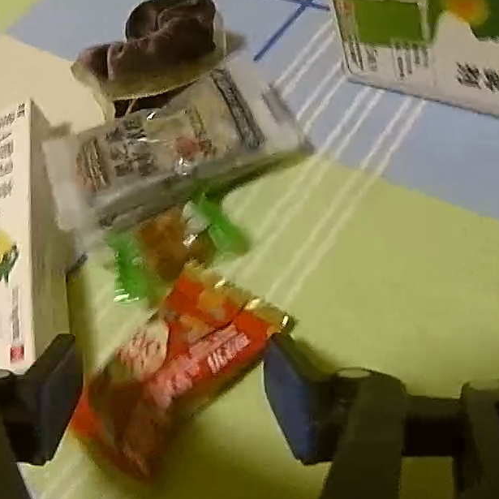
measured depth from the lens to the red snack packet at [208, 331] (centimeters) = 16.7
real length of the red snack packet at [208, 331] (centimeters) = 6.2
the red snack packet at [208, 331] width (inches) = 1.1
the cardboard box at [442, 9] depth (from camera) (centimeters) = 17.4
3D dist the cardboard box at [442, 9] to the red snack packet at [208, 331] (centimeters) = 12.4
